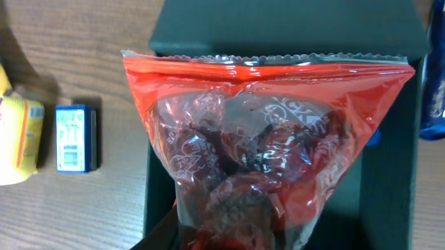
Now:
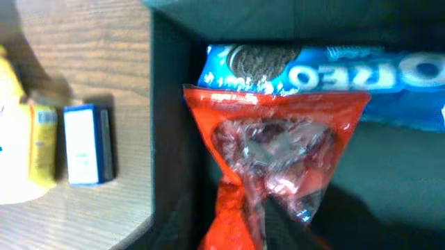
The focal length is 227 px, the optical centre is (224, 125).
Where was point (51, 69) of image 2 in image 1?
[40, 68]
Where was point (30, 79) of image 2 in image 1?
[16, 74]
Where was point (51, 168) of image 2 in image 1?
[36, 157]
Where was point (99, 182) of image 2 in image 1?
[85, 171]
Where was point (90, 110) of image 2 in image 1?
[82, 110]
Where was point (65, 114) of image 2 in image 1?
[57, 111]
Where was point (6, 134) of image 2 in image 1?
[1, 125]
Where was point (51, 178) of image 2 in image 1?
[35, 166]
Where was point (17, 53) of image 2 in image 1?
[3, 48]
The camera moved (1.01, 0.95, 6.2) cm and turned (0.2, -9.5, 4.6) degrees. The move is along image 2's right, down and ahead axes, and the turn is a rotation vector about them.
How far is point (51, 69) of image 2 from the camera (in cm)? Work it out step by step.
Match in image 1: (40, 68)
Lens distortion: small
Corrected for the turn = (40, 68) rotated by (-0.2, 9.5, -4.6) degrees = (92, 87)
Shift in x = 92 − 51 = 41 px
Pixels from centre = 92 − 224 = -132 px
Depth = (focal length × move right − pixels from centre × move ahead) / shift = (227 × 1.01 − (-132) × 6.2) / 41 = (229.27 − (-818.4)) / 41 = 1047.67 / 41 = 25.6 cm
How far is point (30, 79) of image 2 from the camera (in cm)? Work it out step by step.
Match in image 1: (16, 74)
Lens distortion: small
Corrected for the turn = (16, 74) rotated by (-0.2, 9.5, -4.6) degrees = (74, 94)
Shift in x = 74 − 30 = 44 px
Pixels from centre = 74 − 224 = -150 px
Depth = (focal length × move right − pixels from centre × move ahead) / shift = (227 × 1.01 − (-150) × 6.2) / 44 = (229.27 − (-930)) / 44 = 1159.27 / 44 = 26.3 cm
